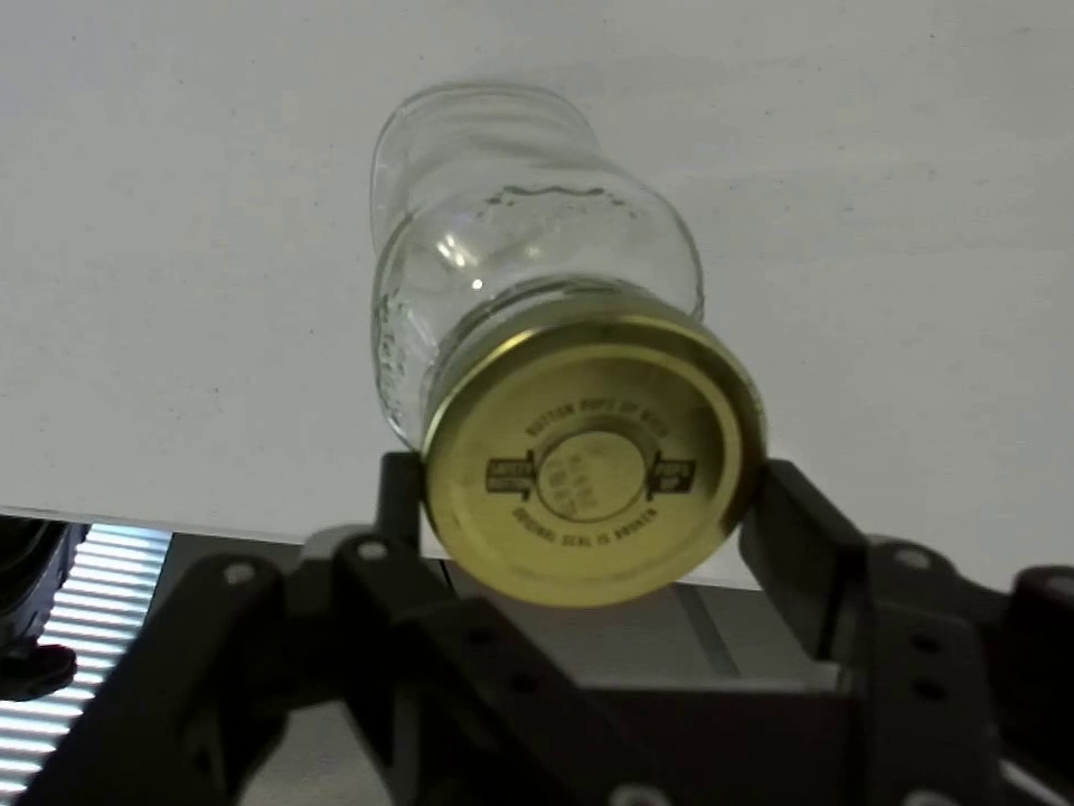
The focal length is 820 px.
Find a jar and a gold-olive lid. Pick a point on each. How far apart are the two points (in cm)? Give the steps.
Jar: at (570, 399), depth ~ 15.5 cm
Gold-olive lid: at (594, 446), depth ~ 15.8 cm
Offset in the image plane ~ 1.0 cm
Depth offset = 15.8 - 15.5 = 0.3 cm
Total distance = sqrt(offset in the image plane**2 + depth offset**2) = sqrt(1.0**2 + 0.3**2) = 1.0 cm
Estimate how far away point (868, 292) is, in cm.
35.5
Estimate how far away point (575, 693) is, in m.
0.09
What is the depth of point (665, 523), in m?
0.16
